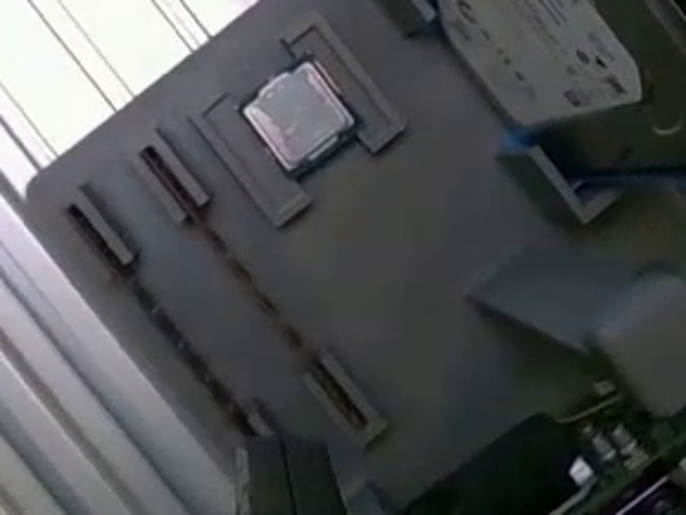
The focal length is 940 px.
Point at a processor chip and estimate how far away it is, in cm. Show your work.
Position in the image: (300, 119)
Endpoints: (263, 143), (334, 90)
Size in the image = √((334 - 263)² + (143 - 90)²) = 89 px
Physical size ≈ 3.4 cm
Distance from the camera = focal length × physical size / size in the image = 940 × 3.4 / 89 = 35.9 cm
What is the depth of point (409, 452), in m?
0.374
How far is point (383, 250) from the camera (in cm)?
37.3
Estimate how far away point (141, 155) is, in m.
0.349
